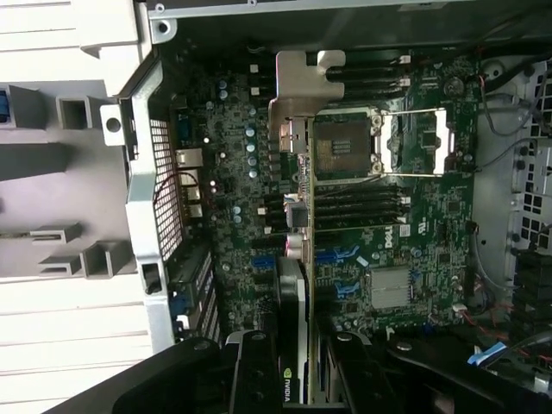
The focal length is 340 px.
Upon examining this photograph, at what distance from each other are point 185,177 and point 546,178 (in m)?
0.313

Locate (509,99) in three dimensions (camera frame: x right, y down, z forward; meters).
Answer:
(0.249, -0.119, 0.357)

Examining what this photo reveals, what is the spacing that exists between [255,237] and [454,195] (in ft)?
0.716

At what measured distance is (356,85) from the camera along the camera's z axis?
33.3 centimetres

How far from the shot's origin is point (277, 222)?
0.351 m

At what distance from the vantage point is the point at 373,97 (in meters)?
0.337

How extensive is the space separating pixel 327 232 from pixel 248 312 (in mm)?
127

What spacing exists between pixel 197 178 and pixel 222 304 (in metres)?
0.150

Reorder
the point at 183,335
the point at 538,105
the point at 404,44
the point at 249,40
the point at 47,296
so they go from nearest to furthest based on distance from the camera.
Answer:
the point at 183,335, the point at 249,40, the point at 404,44, the point at 538,105, the point at 47,296

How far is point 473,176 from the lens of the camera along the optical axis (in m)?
0.360

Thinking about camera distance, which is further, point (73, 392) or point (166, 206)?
point (73, 392)

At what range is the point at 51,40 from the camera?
33.6cm

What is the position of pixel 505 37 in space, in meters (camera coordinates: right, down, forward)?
(0.207, -0.156, 0.301)

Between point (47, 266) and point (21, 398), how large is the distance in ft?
0.646

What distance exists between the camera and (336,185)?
1.163 feet

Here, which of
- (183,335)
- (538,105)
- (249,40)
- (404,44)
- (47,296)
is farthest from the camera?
(47,296)

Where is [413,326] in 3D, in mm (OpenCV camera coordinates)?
(162, 135, 396)

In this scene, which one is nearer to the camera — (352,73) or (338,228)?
(352,73)

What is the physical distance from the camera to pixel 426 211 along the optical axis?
0.366 m

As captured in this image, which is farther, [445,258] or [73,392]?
[73,392]

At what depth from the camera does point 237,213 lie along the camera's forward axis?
0.358 metres

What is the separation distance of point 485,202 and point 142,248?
36.5cm

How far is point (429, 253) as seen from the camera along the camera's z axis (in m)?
0.377
